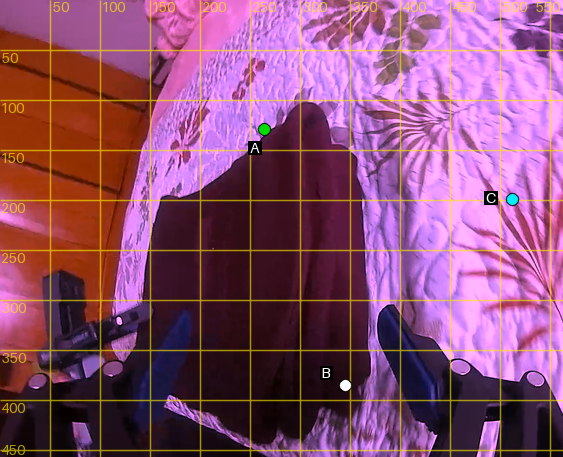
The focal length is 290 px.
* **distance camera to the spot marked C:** 11.6 cm
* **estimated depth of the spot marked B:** 15.1 cm
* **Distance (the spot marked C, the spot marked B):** 14.0 cm
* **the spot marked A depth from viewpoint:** 31.1 cm
